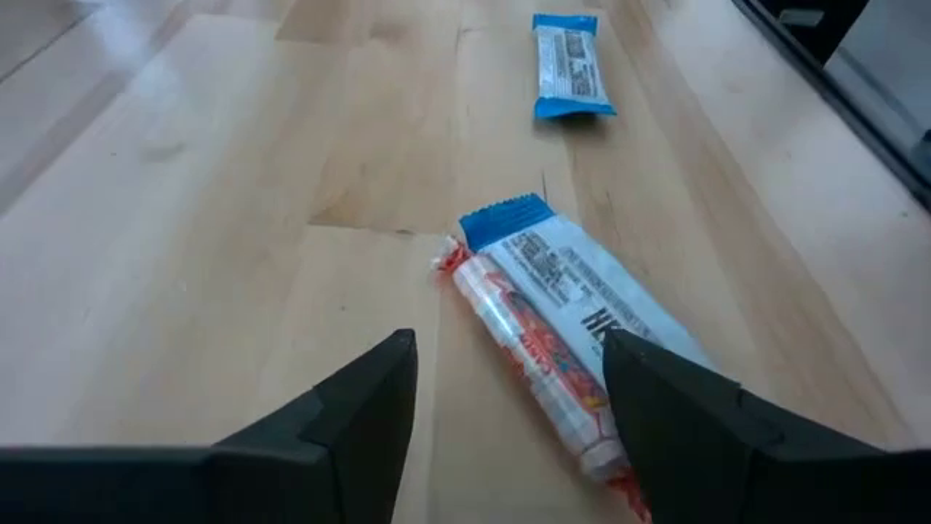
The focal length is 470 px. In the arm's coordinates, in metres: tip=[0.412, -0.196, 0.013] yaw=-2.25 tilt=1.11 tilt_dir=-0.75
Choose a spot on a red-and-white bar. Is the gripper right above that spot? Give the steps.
Red-and-white bar: at (531, 350)
Spot straight below the gripper: (506, 365)
Offset right in the image ≈ 0.006 m
Offset up in the image ≈ 0.004 m
Image right, in the arm's axes = (cos(yaw), sin(yaw)) = (cos(-2.25), sin(-2.25)) = (-0.628, -0.778)
Image up, in the arm's axes = (-sin(yaw), cos(yaw)) = (0.778, -0.628)
Move = offset right · image right + offset up · image up = 0.006 · (-0.628, -0.778) + 0.004 · (0.778, -0.628) = (-0.001, -0.007) m
Target = tip + move = (0.412, -0.196) + (-0.001, -0.007) = (0.411, -0.203) m
Length of the move = √((-0.001)² + (-0.007)²) = 0.007 m
Lined up (within 0.02 m)? 0.007 < 0.02, so yes
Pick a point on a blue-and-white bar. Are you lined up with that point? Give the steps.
Blue-and-white bar: at (584, 291)
Spot straight below the gripper: (506, 365)
Offset right in the image ≈ 0.021 m
Offset up in the image ≈ 0.022 m
Image right, in the arm's axes = (cos(yaw), sin(yaw)) = (cos(-2.25), sin(-2.25)) = (-0.628, -0.778)
Image up, in the arm's axes = (-sin(yaw), cos(yaw)) = (0.778, -0.628)
Move = offset right · image right + offset up · image up = 0.021 · (-0.628, -0.778) + 0.022 · (0.778, -0.628) = (0.004, -0.030) m
Target = tip + move = (0.412, -0.196) + (0.004, -0.030) = (0.416, -0.226) m
Length of the move = √(0.004² + (-0.030)²) = 0.030 m
Lined up (within 0.02 m)? 0.030 ≥ 0.02, so no
